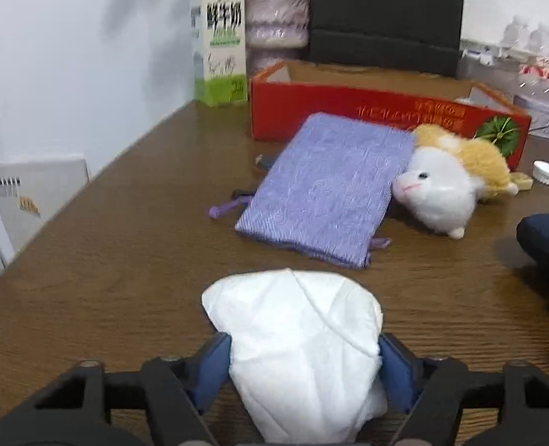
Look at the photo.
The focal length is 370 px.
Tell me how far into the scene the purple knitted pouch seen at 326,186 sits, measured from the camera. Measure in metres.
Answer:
0.259 metres.
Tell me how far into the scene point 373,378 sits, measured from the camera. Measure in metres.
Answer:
0.126 metres.
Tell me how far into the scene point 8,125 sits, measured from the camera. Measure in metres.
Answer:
0.821 metres.
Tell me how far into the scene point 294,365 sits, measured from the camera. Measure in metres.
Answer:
0.130 metres.
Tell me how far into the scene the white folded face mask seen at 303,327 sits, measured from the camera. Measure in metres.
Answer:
0.144 metres.
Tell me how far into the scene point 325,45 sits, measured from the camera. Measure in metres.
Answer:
0.564 metres.
